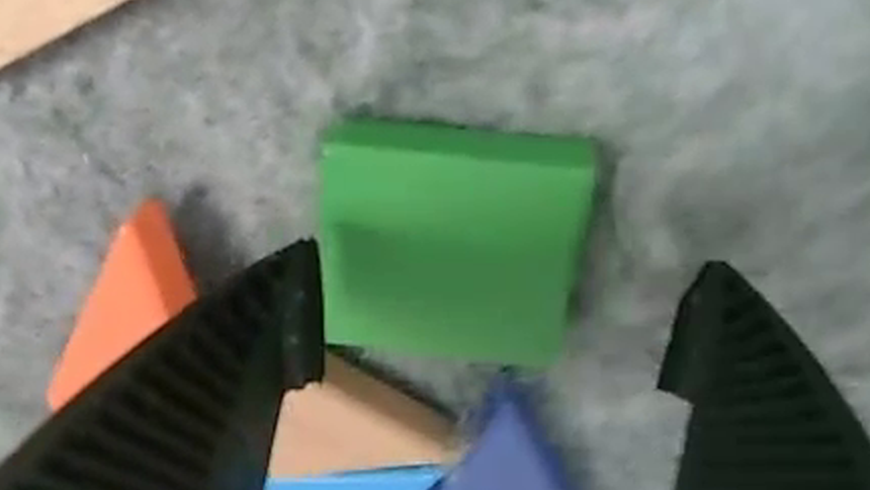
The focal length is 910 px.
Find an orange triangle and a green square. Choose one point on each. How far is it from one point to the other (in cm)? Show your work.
Orange triangle: at (144, 290), depth ≈ 13.2 cm
Green square: at (454, 229), depth ≈ 12.1 cm
Gap in the image plane ≈ 4.5 cm
Depth gap = 13.2 - 12.1 = 1.1 cm
Straight-line distance = sqrt(gap in the image plane^2 + depth gap^2) = sqrt(4.5^2 + 1.1^2) = 4.6 cm
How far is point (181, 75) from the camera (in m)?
0.13
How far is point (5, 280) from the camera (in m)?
0.15
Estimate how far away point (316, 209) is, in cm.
13.5
